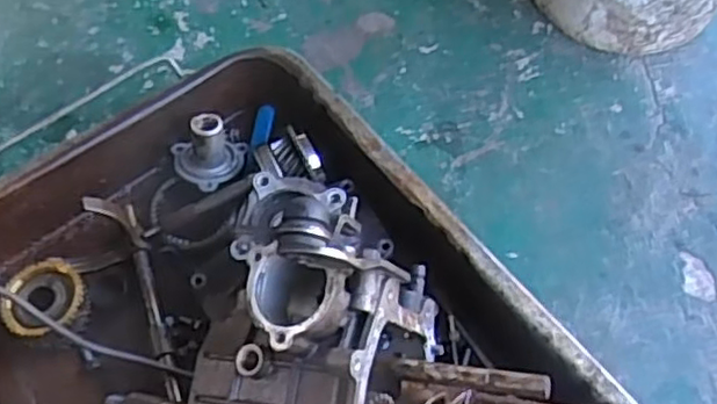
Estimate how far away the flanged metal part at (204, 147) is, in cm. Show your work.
Opposite edges: (221, 116), (180, 178)
Actual size ≈ 8.1 cm
Size in the image = √((221 − 180)² + (178 − 116)²) = 74 px
Focal length ≈ 760 px
Distance = focal length × actual size ÷ size in the image = 760 × 8.1 ÷ 74 = 83.2 cm
